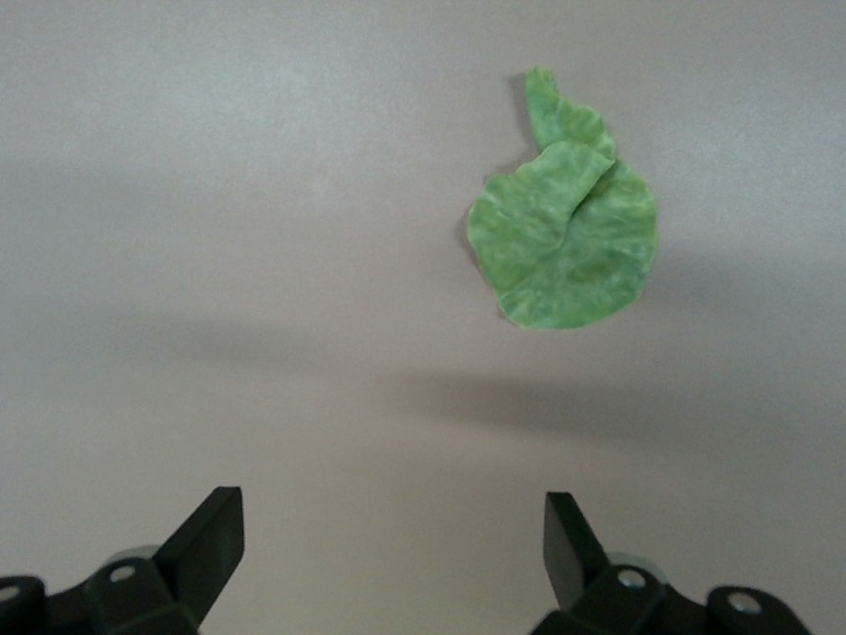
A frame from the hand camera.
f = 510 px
tcp to the wrinkled green lettuce located at (562, 234) along the approach axis, how far -> I'd say 5.8 inches.
how much do we translate the arm in the plane at right angles to the fingers to target the wrinkled green lettuce located at (562, 234) -> About 3.5 inches to the right and 4.0 inches up.
